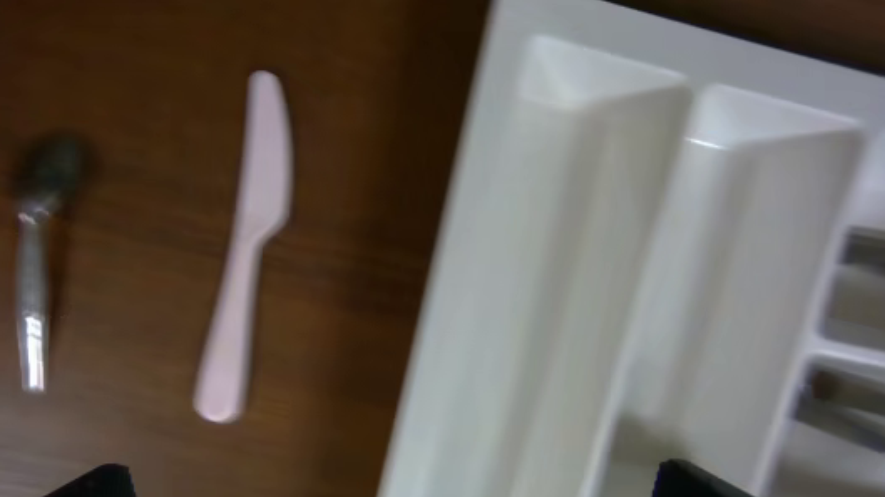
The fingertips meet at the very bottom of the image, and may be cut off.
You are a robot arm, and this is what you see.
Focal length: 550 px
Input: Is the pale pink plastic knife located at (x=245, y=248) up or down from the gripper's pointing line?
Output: down
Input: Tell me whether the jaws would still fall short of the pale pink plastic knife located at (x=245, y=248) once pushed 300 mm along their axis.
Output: No.
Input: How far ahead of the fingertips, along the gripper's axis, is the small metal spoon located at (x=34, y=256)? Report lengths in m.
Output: 0.177
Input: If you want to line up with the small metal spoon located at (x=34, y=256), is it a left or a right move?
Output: left
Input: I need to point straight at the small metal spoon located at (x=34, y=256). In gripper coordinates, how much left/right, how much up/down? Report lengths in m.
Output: left 0.180, then down 0.026
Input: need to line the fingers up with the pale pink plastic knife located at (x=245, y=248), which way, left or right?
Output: left
